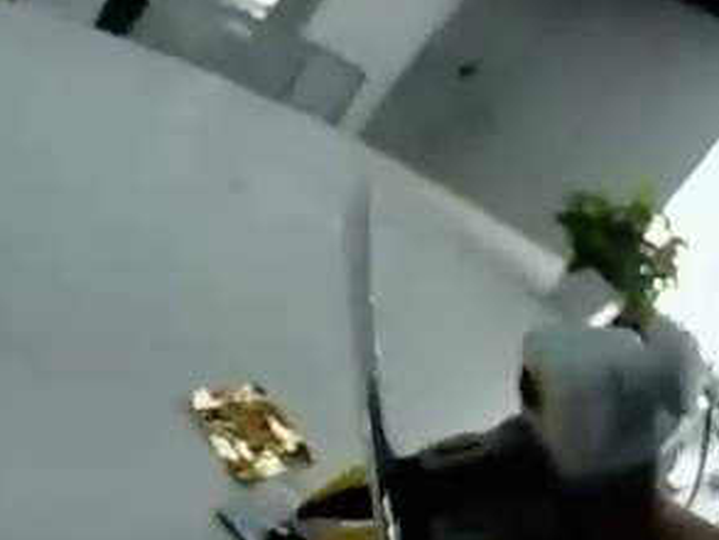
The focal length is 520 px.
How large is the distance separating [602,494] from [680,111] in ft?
9.353

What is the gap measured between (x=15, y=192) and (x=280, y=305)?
23.7 centimetres

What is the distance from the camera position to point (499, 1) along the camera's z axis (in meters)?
3.191

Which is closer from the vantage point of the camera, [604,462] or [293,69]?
[604,462]

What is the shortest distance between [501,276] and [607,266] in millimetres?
261

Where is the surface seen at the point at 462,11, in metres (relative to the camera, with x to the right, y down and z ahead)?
(0.709, -1.881, 3.364)

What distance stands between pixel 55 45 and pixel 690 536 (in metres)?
0.930

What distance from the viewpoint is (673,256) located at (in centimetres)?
105.6

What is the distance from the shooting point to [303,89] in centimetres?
201.1

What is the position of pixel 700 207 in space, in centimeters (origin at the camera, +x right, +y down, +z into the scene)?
(169.2, -37.5, 219.9)

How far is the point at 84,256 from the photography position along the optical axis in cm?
32.3

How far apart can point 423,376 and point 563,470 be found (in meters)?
0.268

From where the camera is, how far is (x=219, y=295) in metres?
0.383

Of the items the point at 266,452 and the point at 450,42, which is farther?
the point at 450,42

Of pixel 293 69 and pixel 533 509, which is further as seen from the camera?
pixel 293 69

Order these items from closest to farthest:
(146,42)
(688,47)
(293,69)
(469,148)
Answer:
(146,42), (293,69), (688,47), (469,148)

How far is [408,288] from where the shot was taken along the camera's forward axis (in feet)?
2.097

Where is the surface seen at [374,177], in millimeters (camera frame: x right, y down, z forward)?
(30, -192, 1074)

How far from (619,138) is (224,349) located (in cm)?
279.3

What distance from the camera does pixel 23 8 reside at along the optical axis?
0.756 metres

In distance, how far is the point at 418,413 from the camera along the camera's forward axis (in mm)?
407

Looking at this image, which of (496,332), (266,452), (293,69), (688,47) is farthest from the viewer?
(688,47)

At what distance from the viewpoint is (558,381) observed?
193 mm
